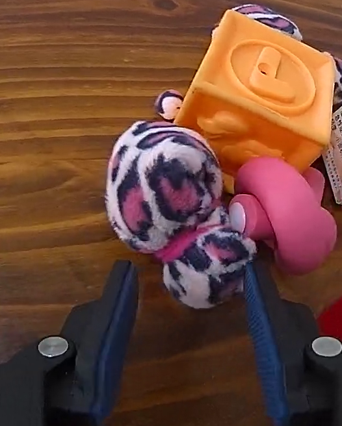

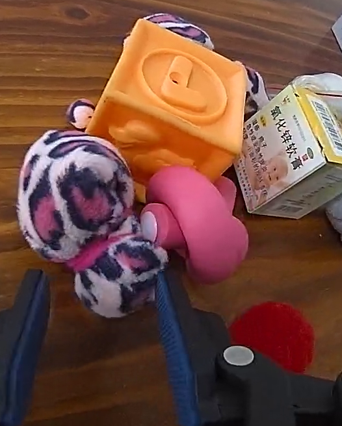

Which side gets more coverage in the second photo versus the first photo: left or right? right
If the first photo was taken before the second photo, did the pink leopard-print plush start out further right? yes
